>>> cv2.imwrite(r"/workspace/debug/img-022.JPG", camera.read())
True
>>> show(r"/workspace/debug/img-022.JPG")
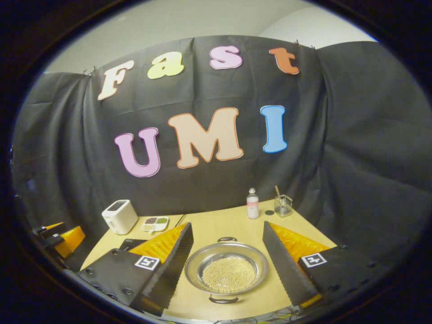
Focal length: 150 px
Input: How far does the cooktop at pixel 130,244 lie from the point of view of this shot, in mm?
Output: 503 millimetres or so.
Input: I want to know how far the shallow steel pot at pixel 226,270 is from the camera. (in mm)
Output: About 376 millimetres from the camera.
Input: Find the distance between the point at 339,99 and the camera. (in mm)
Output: Around 608 millimetres.
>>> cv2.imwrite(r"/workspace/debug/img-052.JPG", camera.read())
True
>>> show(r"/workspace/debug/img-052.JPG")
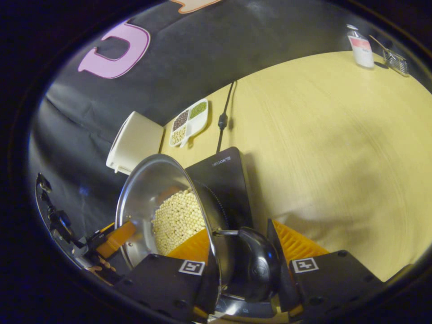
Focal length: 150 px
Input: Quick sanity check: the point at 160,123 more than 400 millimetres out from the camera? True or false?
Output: true
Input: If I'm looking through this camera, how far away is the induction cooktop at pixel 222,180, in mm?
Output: Looks like 209 millimetres.
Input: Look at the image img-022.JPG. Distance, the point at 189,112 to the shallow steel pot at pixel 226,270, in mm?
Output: Roughly 849 millimetres.
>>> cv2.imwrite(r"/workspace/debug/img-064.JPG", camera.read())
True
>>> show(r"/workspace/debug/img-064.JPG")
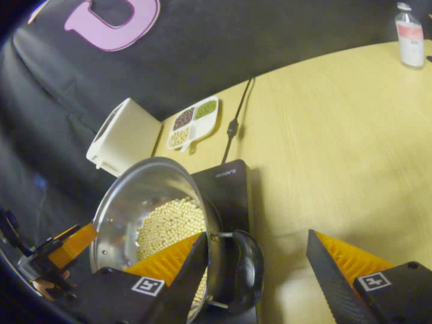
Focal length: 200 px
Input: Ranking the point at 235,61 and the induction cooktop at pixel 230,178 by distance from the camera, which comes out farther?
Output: The point at 235,61 is deeper.
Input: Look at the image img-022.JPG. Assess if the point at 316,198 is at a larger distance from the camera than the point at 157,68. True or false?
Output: true
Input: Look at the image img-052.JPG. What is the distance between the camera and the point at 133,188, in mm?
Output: It's 250 millimetres away.
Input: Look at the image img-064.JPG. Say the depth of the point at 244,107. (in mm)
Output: About 435 millimetres from the camera.
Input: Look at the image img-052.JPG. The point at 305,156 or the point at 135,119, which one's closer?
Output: I'd say the point at 305,156.
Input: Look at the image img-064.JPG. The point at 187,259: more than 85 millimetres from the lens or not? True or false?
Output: true
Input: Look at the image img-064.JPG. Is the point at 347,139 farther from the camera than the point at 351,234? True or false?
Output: true
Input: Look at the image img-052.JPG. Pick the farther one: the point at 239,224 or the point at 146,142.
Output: The point at 146,142 lies farther out.
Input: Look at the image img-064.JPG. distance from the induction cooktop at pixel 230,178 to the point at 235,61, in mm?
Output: Straight line: 366 millimetres.
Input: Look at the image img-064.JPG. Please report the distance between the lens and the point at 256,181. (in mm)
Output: Looks like 306 millimetres.
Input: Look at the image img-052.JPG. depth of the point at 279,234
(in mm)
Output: Close to 98 millimetres.
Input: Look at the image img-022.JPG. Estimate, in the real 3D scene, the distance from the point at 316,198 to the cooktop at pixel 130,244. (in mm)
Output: About 1261 millimetres, straight-line.
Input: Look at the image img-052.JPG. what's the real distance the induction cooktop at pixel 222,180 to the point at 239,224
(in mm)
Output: Straight line: 75 millimetres.
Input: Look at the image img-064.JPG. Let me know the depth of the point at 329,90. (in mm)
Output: The point at 329,90 sits about 309 millimetres away.
